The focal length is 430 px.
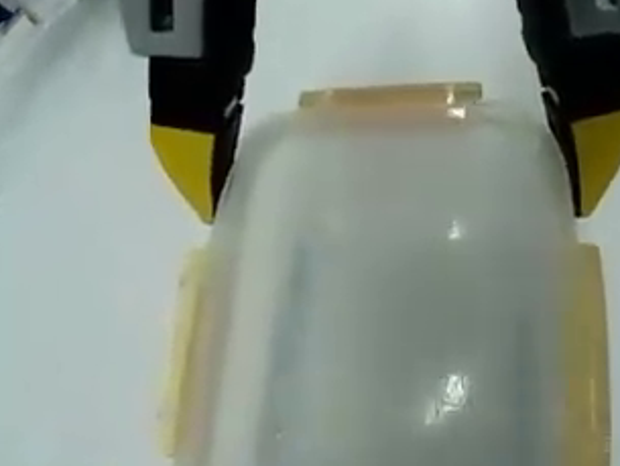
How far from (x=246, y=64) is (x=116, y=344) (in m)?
0.173

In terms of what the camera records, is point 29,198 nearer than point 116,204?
No

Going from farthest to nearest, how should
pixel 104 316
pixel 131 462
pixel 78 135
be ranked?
1. pixel 78 135
2. pixel 104 316
3. pixel 131 462

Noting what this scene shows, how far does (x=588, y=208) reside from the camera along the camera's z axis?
112 millimetres

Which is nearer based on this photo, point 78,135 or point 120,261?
point 120,261

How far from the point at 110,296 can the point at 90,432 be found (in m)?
0.078

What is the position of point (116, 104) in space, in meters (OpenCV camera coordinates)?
(-0.167, -0.116, 0.336)

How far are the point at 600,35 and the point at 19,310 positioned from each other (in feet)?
1.154

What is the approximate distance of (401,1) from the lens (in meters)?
0.290

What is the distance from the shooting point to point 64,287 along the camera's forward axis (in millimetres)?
253

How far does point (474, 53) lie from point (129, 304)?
25.1 cm

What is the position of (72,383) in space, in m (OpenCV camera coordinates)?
(-0.145, 0.079, 0.217)

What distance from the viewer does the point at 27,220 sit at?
1.019 ft

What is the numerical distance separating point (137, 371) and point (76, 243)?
0.117 metres

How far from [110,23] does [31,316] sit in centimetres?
38.3

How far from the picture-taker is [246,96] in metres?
0.277

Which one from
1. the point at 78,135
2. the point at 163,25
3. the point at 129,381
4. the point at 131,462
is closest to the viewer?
the point at 163,25

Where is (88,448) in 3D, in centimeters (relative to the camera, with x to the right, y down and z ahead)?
(-12.8, 10.9, 19.4)

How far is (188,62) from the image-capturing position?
0.098 metres

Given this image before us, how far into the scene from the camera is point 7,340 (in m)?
0.257

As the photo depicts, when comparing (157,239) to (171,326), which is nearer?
(171,326)

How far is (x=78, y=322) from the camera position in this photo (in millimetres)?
235

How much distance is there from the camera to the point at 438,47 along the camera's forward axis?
25.1 cm
